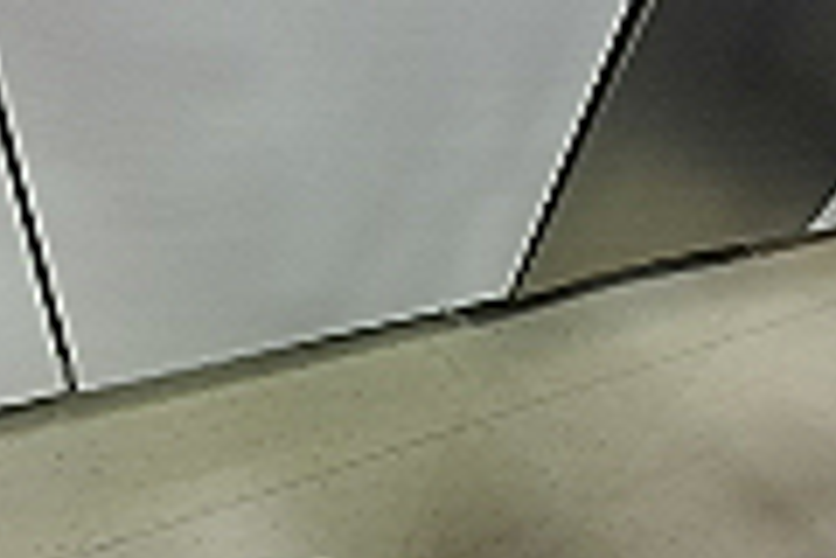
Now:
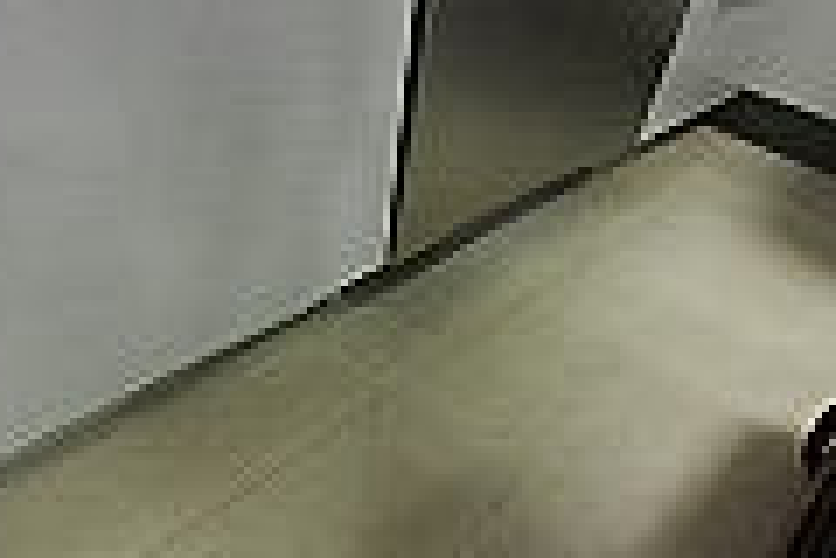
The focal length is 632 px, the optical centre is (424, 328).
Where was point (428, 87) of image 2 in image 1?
[601, 130]
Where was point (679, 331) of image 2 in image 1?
[798, 443]
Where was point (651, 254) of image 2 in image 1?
[790, 352]
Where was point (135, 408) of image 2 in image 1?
[244, 368]
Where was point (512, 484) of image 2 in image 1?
[573, 550]
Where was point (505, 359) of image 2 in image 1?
[602, 419]
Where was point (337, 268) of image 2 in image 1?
[462, 285]
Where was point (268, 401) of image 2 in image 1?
[362, 394]
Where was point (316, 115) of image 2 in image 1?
[483, 142]
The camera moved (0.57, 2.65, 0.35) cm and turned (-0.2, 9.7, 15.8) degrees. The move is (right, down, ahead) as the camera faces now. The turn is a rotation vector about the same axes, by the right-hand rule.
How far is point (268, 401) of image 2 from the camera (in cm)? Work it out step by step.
In image 1: (362, 394)
Lens distortion: small
Corrected for the turn = (362, 394) rotated by (0.2, -9.7, -15.8) degrees = (273, 423)
Parallax in y = 423 - 401 = 22 px
Pixels from centre = 423 - 328 = 95 px
Depth = (focal length × move down - pixels from centre × move ahead) / parallax = (632 × 2.65 - 95 × 0.35) / 22 = (1674.8 - 33.25) / 22 = 1641.55 / 22 = 74.6 cm
